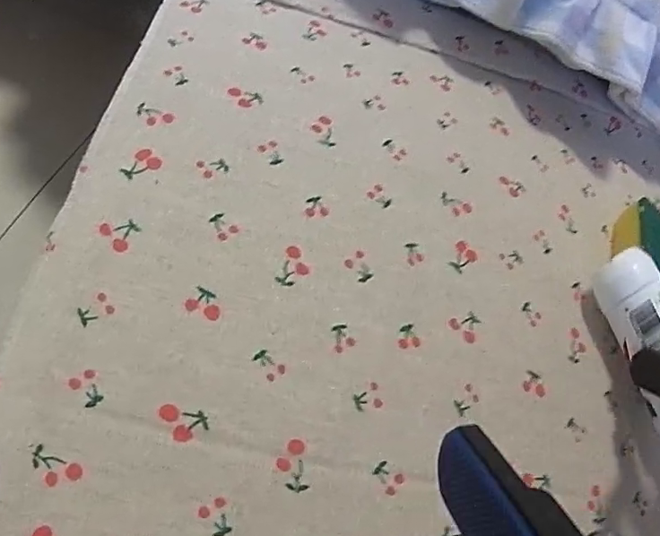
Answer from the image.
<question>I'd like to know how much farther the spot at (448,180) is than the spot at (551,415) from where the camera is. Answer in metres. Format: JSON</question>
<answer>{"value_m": 0.043}</answer>
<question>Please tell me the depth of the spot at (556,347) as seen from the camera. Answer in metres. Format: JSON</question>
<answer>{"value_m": 0.254}</answer>
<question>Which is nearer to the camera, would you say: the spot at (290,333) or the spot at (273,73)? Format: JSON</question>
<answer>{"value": "spot at (290,333)"}</answer>
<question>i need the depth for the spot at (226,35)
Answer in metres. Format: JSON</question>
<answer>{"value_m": 0.276}</answer>
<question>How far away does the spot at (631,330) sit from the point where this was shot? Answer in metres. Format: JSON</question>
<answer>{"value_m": 0.250}</answer>
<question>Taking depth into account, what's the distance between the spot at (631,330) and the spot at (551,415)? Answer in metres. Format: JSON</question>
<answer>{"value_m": 0.064}</answer>
